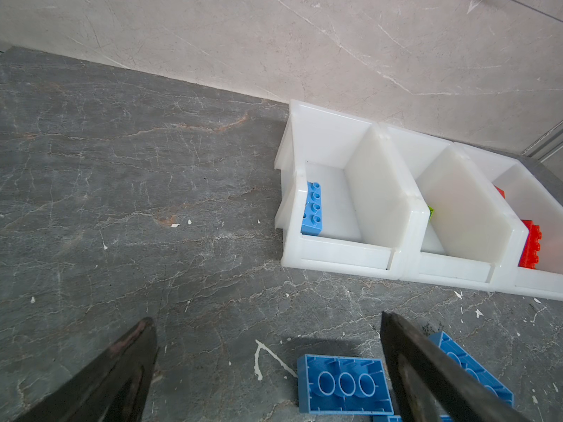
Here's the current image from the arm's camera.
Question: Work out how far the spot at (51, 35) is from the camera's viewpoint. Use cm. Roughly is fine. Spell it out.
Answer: thirty-four centimetres

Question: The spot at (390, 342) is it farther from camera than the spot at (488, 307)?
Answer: no

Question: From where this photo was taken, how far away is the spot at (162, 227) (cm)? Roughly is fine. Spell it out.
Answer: twenty-three centimetres

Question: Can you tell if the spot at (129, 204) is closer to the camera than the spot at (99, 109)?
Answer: yes

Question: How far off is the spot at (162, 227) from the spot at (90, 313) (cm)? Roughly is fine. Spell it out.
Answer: eight centimetres

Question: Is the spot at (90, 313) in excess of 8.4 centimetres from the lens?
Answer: yes

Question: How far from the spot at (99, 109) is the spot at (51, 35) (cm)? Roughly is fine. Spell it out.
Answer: eighteen centimetres

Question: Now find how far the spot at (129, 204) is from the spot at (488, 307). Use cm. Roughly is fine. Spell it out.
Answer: forty-one centimetres

